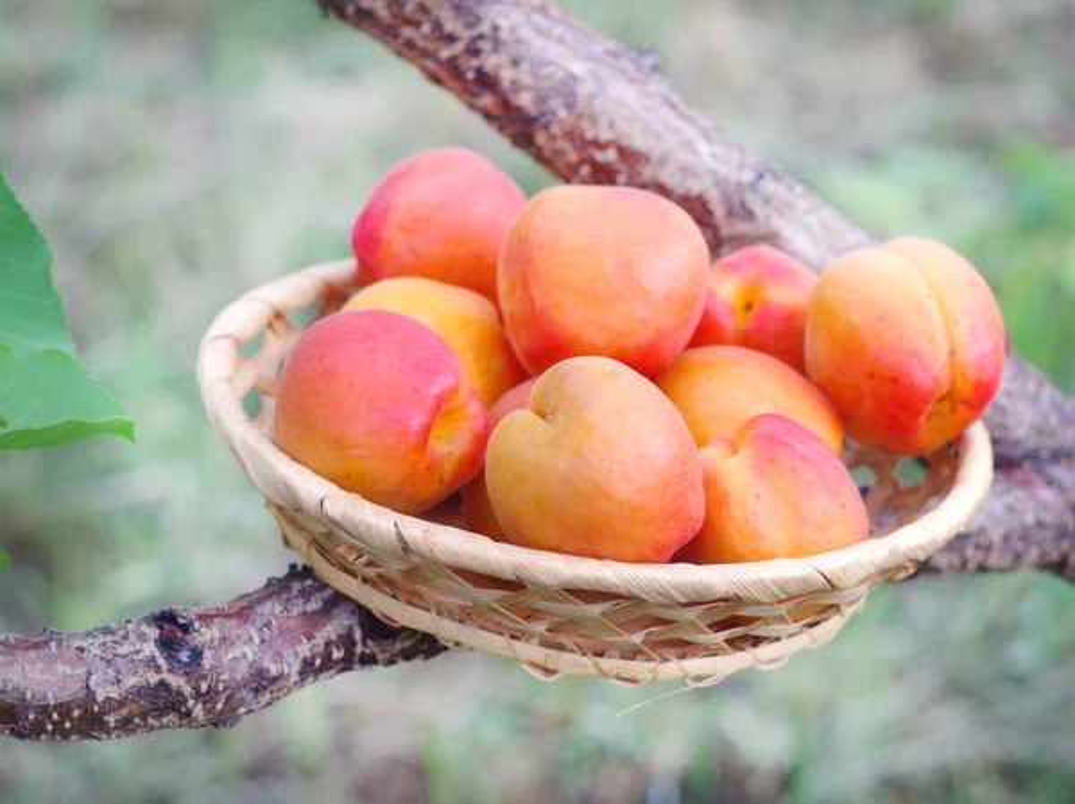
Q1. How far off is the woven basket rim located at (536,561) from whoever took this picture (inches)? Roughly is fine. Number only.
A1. 14

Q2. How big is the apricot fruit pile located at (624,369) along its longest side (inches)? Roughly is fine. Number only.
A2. 7

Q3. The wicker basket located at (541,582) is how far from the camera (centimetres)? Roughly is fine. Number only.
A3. 36

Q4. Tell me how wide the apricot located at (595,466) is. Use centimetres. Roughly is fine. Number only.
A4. 5

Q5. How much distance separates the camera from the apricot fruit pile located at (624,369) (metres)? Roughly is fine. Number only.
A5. 0.39

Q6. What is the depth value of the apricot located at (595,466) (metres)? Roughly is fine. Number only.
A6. 0.37

